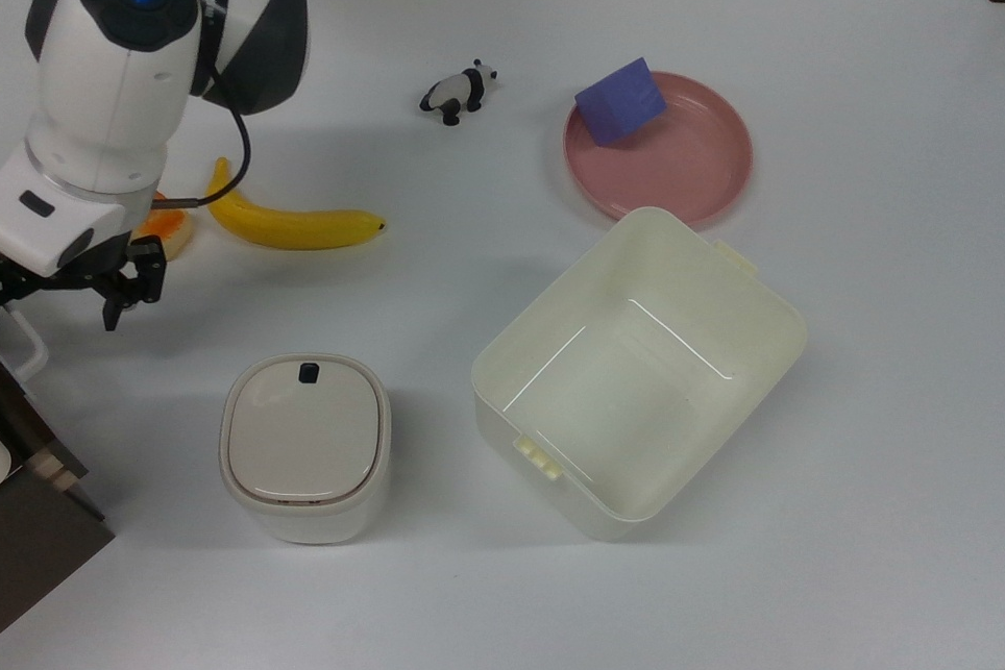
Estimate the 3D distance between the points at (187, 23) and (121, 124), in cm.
7.2
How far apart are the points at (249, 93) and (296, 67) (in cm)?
3.8
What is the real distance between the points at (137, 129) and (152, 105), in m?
0.02
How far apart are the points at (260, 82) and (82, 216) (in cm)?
15.0
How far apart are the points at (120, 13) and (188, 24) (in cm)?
3.8
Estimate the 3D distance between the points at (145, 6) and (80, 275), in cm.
22.8
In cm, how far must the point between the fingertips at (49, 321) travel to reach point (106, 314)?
4.5
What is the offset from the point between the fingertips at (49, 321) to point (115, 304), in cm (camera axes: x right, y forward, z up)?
5.6, -0.4, 1.4
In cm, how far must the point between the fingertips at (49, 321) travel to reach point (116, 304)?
5.9
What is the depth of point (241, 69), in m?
0.63
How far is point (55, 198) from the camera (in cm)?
59.6
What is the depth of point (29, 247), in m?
0.58
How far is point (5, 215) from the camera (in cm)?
58.3
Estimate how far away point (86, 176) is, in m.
0.59
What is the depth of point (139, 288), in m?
0.77
